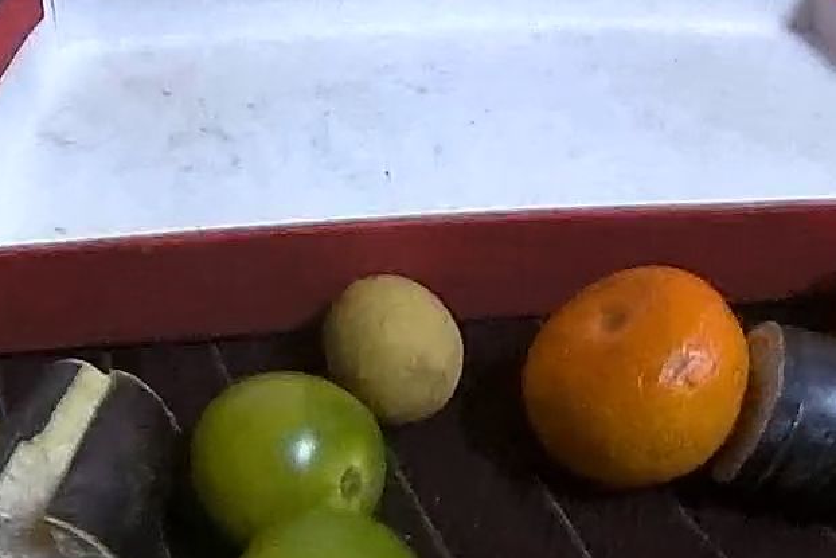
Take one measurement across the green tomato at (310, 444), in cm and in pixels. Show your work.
Real size: about 3.3 cm
Edges: (192, 474), (378, 428)
Size in the image = sqrt((378 - 192)^2 + (474 - 428)^2) = 192 px
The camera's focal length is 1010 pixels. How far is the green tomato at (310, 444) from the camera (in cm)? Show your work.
Depth = focal length * real size / size in the image = 1010 * 3.3 / 192 = 17.4 cm
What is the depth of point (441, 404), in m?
0.198
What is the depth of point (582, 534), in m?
0.180
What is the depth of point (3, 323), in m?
0.209
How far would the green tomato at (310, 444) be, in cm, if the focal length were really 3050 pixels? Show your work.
Depth = focal length * real size / size in the image = 3050 * 3.3 / 192 = 52.4 cm
